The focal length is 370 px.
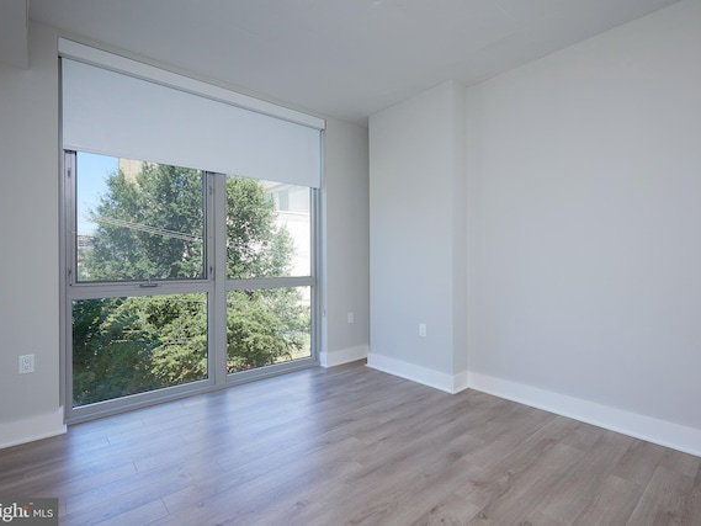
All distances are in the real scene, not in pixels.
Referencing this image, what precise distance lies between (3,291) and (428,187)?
126 inches

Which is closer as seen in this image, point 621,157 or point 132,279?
point 621,157

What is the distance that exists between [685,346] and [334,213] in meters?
3.15

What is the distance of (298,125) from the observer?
3.90m

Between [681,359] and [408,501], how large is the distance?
190cm

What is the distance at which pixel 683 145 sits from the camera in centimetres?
220

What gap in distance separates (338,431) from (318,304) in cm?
177

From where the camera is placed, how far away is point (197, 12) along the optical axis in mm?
2386

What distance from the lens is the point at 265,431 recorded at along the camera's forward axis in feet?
8.39

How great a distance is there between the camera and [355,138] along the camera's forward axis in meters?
4.37

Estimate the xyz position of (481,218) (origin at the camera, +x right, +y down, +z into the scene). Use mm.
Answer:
(1172, -397, 3297)

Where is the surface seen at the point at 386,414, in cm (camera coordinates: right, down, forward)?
(27, 114, 280)

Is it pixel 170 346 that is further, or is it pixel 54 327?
pixel 170 346

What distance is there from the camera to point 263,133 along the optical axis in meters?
3.62

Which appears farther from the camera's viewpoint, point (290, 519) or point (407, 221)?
point (407, 221)

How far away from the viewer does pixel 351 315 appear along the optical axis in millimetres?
4297

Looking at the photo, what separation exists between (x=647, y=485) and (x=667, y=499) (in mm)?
107

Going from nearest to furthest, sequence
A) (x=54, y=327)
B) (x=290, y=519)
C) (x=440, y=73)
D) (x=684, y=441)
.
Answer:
(x=290, y=519) → (x=684, y=441) → (x=54, y=327) → (x=440, y=73)

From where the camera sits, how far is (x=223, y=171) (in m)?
3.36

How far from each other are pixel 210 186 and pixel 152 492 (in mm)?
2335

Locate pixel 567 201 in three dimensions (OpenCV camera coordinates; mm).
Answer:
(1624, -460, 2727)

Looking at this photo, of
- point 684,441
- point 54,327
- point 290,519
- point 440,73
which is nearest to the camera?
point 290,519

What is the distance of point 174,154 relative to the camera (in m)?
3.09
